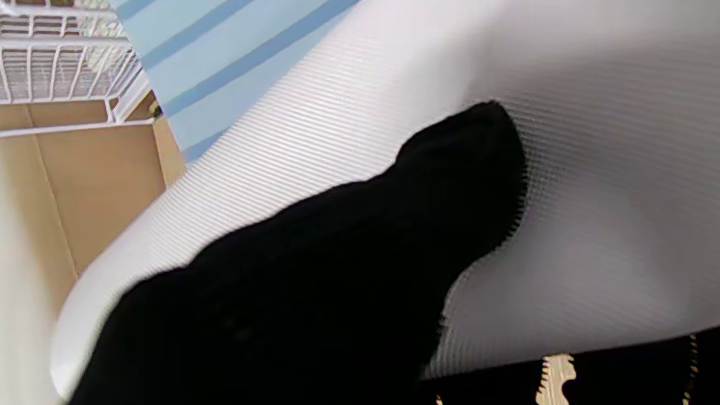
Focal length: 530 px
Could you estimate how far the point at (53, 143) is from the camera? I need it in centimetres. -> 48.0 cm
How far is the point at (12, 337) from where the picture was taken? I need it in centimetres. -> 45.8 cm
I need the actual distance from the point at (30, 318) to the point at (45, 317), not the on-screen one. I need it in centimetres. -> 1.1 cm
Estimate the camera's range to the point at (1, 347). I need it in centimetres. -> 45.5 cm
Find the real distance, not the image one, between the point at (53, 143) and the point at (81, 202). I need it in centimetres. -> 5.3 cm
